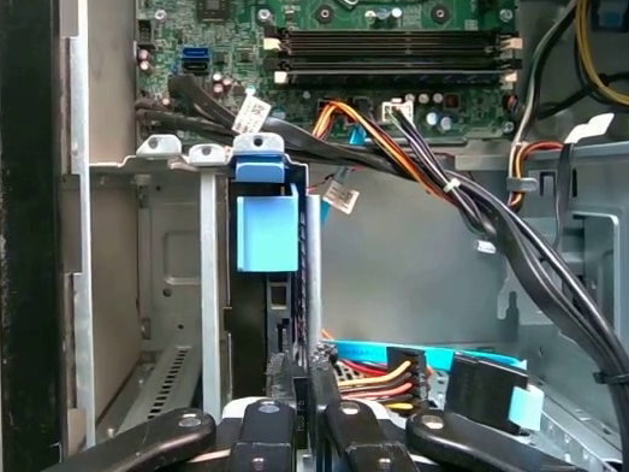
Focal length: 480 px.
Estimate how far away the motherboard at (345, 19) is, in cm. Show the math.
Physical size ~ 24.2 cm
Opposite edges: (137, 19), (514, 19)
Size in pixels = 514 - 137 = 377 px
Distance from the camera = focal length * physical size / size in pixels = 480 * 24.2 / 377 = 30.8 cm
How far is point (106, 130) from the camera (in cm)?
24.5
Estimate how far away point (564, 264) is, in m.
0.221
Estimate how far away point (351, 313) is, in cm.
32.6
